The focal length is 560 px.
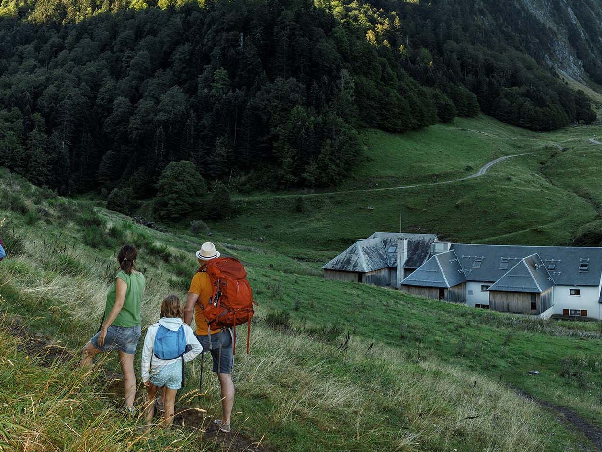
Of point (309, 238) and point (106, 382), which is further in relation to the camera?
point (309, 238)

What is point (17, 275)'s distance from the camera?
11.1 metres

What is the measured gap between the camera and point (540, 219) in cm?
7186

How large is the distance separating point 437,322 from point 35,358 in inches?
903

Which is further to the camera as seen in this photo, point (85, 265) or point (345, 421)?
point (85, 265)

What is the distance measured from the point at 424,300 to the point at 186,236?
3699 centimetres

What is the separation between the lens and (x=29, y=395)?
5.21 metres

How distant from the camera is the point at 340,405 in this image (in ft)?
27.7

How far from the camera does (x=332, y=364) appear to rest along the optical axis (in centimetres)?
1129

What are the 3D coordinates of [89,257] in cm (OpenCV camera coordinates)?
(-614, 92, 1747)

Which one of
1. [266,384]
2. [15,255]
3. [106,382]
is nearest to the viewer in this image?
[106,382]

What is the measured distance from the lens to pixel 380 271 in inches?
2134

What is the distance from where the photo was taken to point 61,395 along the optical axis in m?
5.66

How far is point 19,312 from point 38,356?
254 cm

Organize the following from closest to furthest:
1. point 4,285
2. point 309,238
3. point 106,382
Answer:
point 106,382 < point 4,285 < point 309,238

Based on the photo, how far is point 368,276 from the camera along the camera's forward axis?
52516mm

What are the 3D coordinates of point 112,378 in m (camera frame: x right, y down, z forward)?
(-2.26, 1.86, 7.21)

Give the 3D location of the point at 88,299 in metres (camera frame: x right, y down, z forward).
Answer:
(-3.83, 1.34, 10.84)

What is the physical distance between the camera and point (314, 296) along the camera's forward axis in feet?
90.7

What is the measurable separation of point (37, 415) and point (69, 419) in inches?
10.0

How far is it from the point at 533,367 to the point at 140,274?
714 inches

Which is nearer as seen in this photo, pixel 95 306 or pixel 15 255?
pixel 95 306

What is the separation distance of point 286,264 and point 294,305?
77.6 feet
